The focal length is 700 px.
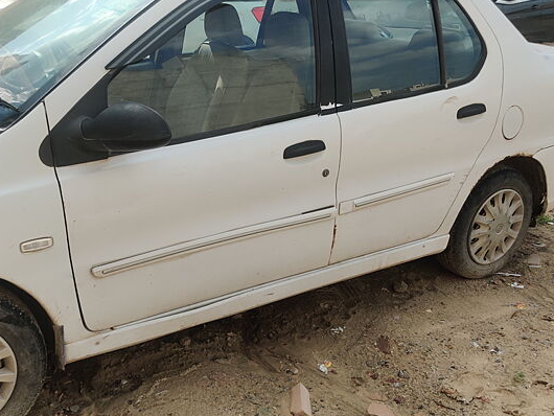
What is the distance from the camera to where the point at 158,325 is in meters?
2.89

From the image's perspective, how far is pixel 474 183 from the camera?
3785 mm

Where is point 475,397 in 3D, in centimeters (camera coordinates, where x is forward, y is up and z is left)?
(313, -85, -89)

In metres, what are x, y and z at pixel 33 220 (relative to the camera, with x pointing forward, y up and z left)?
(2.47, -0.04, 0.87)

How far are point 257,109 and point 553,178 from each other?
2133 millimetres

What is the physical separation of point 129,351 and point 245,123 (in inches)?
50.2

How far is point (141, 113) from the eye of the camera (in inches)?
99.3

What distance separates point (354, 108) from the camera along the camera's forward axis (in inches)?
126

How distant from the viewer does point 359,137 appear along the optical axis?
126 inches

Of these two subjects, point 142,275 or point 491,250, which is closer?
point 142,275

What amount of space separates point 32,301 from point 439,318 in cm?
217

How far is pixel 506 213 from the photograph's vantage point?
4.13 m

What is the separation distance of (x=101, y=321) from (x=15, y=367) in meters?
0.35

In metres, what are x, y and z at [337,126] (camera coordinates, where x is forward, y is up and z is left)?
(3.12, 0.36, -0.27)

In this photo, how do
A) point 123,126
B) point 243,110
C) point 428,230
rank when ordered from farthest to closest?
point 428,230 > point 243,110 > point 123,126

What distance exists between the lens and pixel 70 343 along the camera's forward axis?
107 inches

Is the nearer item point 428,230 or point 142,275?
point 142,275

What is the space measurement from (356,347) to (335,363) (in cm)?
19

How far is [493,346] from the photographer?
353cm

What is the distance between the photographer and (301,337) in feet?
11.7

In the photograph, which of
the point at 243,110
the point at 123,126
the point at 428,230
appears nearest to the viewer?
the point at 123,126

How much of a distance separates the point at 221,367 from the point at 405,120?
1465 millimetres

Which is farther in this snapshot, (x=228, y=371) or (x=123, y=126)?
(x=228, y=371)
